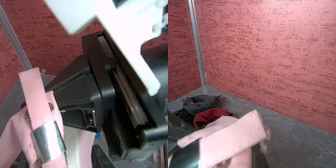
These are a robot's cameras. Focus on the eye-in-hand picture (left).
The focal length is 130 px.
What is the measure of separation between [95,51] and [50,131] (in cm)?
7.1

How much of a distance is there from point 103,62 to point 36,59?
2.312 feet

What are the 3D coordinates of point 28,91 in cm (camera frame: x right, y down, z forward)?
(-4.1, 0.5, 8.7)

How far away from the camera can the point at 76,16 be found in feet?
0.17

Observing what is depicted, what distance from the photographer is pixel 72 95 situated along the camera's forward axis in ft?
0.32

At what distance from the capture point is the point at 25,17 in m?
0.54

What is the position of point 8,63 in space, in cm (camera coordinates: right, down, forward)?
(-42.9, -11.1, 64.9)

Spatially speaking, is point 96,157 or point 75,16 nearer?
point 75,16

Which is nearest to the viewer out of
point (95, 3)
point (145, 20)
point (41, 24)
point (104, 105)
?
point (95, 3)

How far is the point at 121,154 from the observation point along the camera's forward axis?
4.24 inches

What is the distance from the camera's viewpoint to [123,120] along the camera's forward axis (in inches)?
3.91

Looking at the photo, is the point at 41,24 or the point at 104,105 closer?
the point at 104,105

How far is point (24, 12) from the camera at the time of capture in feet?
1.73

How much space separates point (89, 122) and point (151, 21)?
0.09 m

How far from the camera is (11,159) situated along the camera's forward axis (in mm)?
96

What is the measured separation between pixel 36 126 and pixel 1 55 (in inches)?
26.61

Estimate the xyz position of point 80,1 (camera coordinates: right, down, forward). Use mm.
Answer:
(-2, -30, 48)

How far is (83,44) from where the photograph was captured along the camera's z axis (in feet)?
0.41

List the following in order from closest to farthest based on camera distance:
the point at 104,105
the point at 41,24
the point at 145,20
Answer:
the point at 145,20 → the point at 104,105 → the point at 41,24

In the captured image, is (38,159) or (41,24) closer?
(38,159)

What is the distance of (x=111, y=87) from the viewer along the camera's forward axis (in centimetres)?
9.1

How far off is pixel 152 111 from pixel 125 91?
2.0 cm
